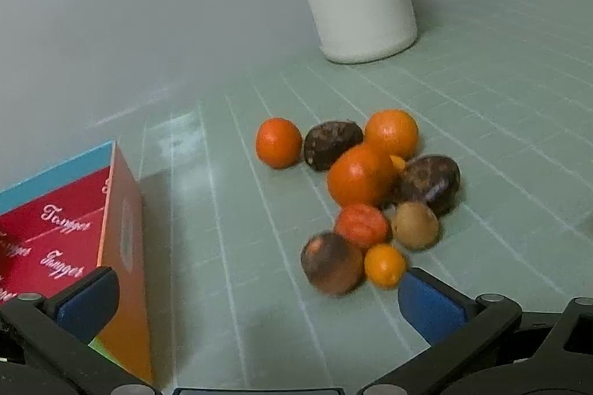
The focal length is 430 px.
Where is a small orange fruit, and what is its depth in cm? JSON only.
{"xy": [280, 140], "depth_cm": 33.3}
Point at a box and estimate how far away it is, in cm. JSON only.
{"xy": [69, 220], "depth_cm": 38.5}
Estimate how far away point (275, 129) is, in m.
0.335
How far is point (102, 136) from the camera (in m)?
0.619
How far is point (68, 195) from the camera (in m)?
0.376
